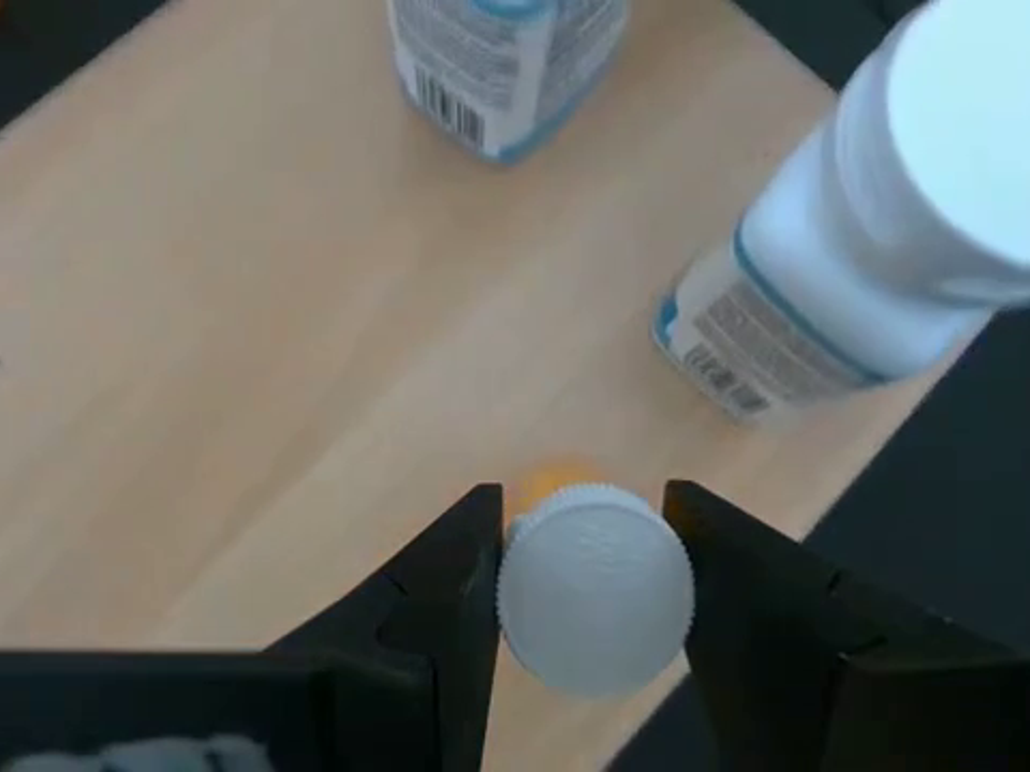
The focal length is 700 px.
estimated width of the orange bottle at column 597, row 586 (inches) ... 1
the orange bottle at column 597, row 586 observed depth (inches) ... 3
